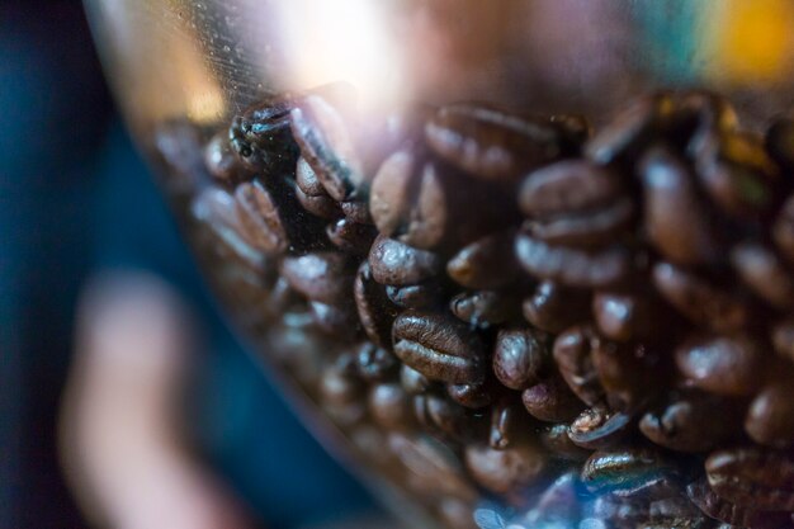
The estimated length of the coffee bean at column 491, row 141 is 0.013 meters.
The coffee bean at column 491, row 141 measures 0.006 meters across.
